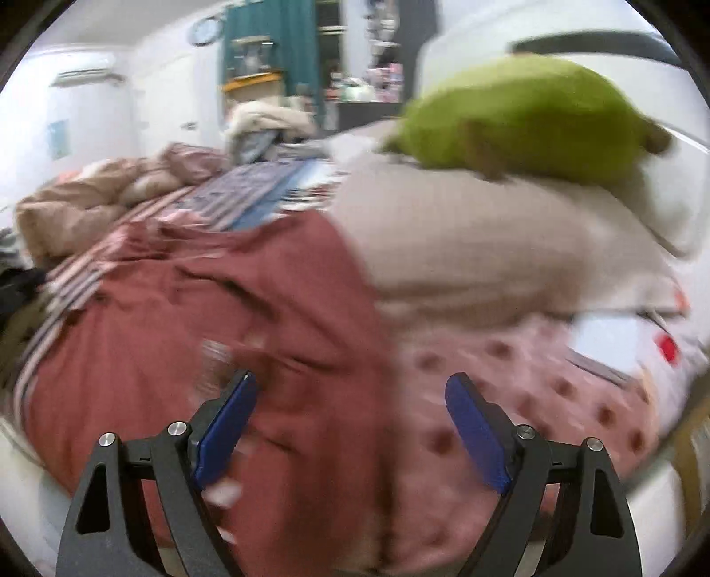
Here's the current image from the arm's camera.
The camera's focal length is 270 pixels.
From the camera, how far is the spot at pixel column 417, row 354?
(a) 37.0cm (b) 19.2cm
b
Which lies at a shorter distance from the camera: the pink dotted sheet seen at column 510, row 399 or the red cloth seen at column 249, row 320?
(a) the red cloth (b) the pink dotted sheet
b
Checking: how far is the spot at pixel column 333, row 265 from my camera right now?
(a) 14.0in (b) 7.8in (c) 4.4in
b
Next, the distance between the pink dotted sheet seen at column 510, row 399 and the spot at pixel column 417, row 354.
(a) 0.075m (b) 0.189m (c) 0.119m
a
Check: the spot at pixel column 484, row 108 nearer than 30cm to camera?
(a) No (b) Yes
b
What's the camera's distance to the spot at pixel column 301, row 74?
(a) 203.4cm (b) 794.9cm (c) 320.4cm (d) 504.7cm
a
